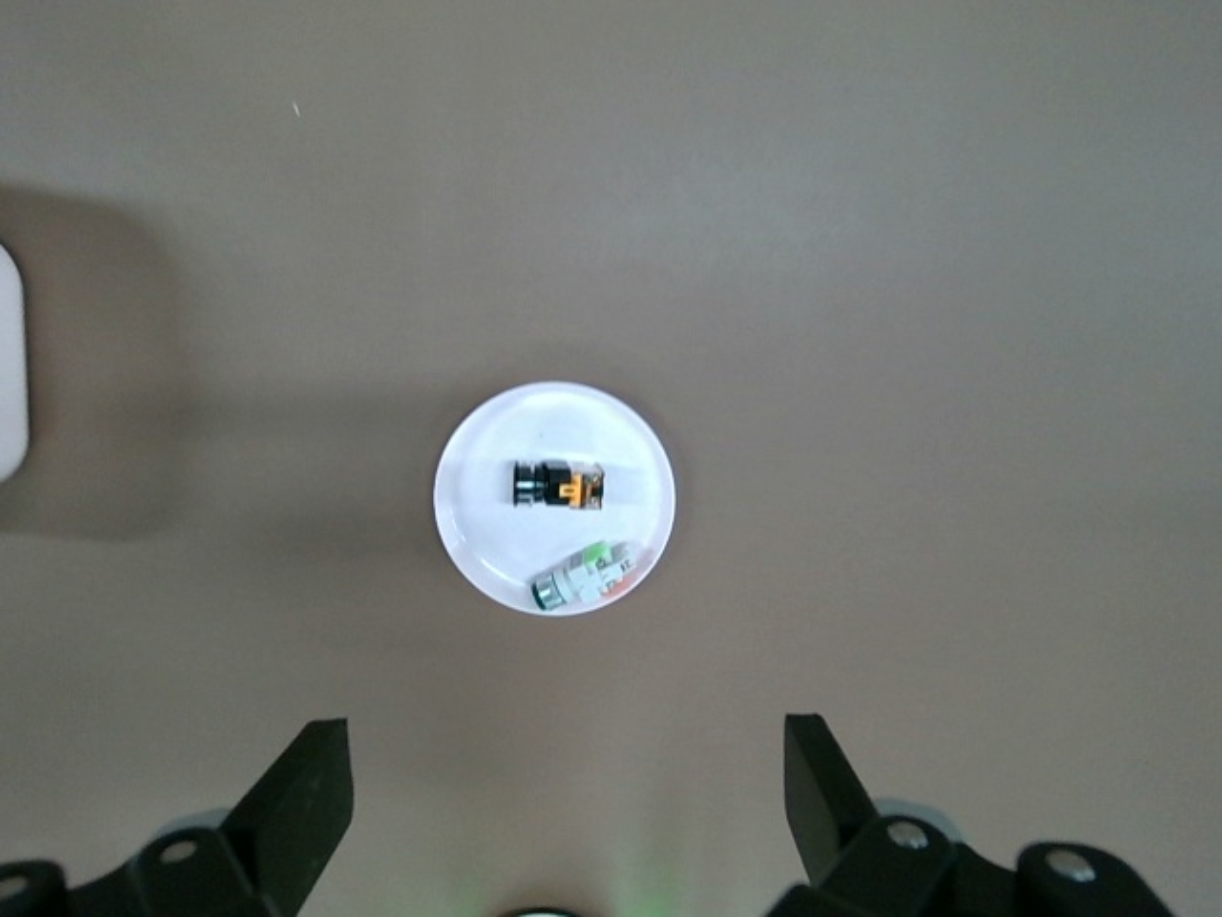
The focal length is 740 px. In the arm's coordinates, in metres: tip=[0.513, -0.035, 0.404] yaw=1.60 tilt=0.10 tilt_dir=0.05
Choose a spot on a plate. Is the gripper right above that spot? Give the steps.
Plate: pixel (503, 545)
Spot straight below the gripper: (594, 421)
Error right in the image ≈ -0.075 m
Error up in the image ≈ -0.099 m
Image right, in the arm's axes = (cos(yaw), sin(yaw)) = (cos(1.60), sin(1.60)) = (-0.029, 1.000)
Image up, in the arm's axes = (-sin(yaw), cos(yaw)) = (-1.000, -0.029)
Move = error right * image right + error up * image up = -0.075 * (-0.029, 1.000) + (-0.099) * (-1.000, -0.029) = (0.101, -0.072) m
New position = tip + move = (0.513, -0.035) + (0.101, -0.072) = (0.614, -0.107) m
Distance to move = sqrt(0.101^2 + (-0.072)^2) = 0.124 m
Lined up (within 0.02 m)? 0.124 >= 0.02, so no
